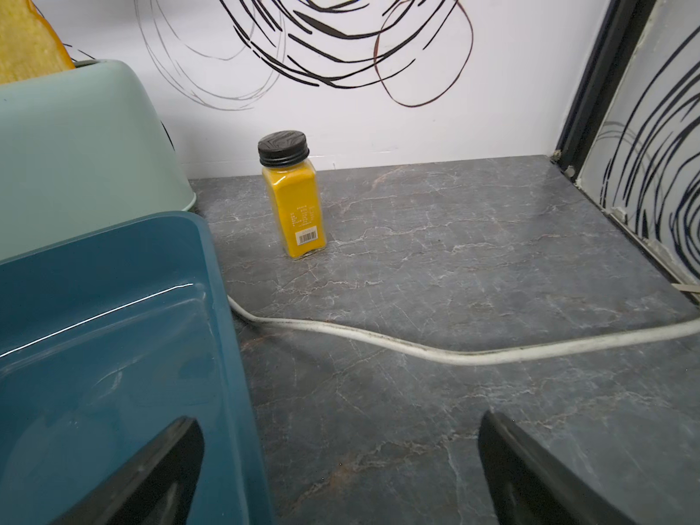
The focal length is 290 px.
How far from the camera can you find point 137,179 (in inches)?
11.77

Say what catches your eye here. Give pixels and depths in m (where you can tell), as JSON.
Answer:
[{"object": "yellow spice jar", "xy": [295, 200], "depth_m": 0.262}, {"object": "teal bin", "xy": [65, 344], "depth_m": 0.238}, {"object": "white cord", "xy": [427, 352]}]

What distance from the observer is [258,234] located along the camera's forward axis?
0.339 meters

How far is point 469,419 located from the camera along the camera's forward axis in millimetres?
183

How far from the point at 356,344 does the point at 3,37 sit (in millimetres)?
374

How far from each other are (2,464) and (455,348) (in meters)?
0.303

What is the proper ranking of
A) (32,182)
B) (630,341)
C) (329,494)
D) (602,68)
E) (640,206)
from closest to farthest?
(329,494), (630,341), (32,182), (640,206), (602,68)

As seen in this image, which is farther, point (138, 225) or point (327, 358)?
point (138, 225)

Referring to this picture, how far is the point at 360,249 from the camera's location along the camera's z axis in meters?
0.306

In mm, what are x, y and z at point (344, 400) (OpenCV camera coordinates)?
(-5, 85, 195)

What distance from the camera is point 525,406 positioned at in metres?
0.186

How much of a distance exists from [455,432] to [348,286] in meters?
0.134

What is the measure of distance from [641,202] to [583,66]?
0.180m

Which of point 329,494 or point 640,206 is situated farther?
point 640,206

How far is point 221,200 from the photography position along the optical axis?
404 mm

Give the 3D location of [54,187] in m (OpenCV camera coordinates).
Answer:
(-0.265, -0.063, 0.252)

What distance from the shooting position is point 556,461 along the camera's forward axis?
2.88 inches

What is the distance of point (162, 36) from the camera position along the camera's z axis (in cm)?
40.0
